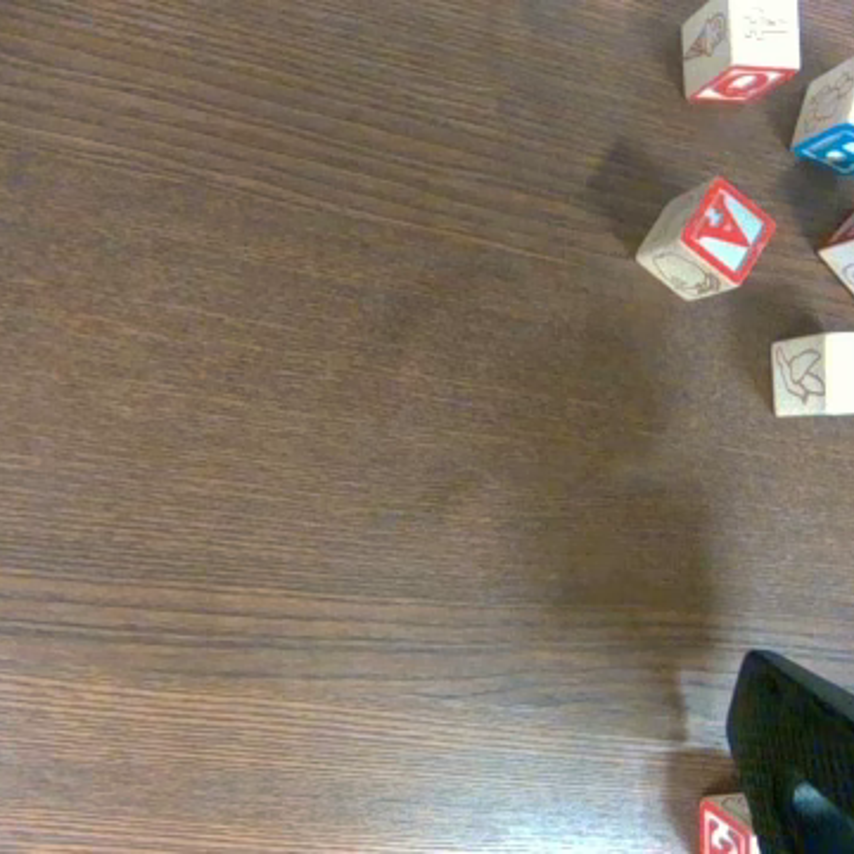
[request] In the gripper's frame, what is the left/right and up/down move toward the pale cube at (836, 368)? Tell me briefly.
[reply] Go 0.177 meters right and 0.033 meters down.
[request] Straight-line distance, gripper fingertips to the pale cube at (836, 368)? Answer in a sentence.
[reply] Measured at the fingertips, my distance to the pale cube at (836, 368) is 0.266 meters.
